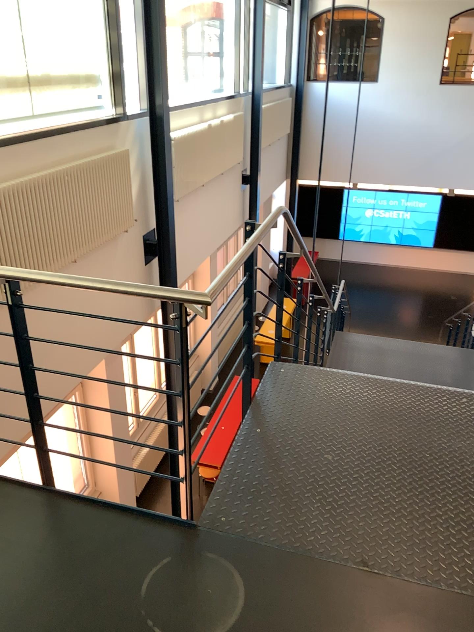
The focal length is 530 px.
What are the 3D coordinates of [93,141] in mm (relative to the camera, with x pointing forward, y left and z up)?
(4512, 1222, 1447)

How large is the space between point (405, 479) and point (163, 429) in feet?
3.48

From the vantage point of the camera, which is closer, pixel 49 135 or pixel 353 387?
pixel 353 387

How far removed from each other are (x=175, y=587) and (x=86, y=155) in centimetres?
355

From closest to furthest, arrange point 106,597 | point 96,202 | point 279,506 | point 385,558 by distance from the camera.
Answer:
point 106,597
point 385,558
point 279,506
point 96,202

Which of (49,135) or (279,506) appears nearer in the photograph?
(279,506)

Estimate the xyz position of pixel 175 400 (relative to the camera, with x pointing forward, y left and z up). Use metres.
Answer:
(1.94, 0.22, -0.33)

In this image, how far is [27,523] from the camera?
6.64ft

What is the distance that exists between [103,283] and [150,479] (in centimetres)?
89

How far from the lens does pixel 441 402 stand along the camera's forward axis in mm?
2793

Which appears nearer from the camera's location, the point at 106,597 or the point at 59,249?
the point at 106,597

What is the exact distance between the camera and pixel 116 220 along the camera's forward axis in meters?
4.81

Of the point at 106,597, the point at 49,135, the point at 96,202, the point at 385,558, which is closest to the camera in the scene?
the point at 106,597

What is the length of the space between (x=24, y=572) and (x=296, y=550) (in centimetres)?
96

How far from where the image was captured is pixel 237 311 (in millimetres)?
2545

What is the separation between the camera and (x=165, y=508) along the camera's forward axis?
6.80ft

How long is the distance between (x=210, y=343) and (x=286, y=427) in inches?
28.9

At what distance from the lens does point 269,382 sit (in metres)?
2.94

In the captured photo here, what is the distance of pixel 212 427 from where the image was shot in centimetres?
231

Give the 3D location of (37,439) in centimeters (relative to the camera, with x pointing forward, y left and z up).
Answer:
(221, 84, -55)

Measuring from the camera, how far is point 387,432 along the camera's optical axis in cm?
256

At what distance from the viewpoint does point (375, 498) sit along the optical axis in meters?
2.16

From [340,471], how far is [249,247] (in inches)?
41.6
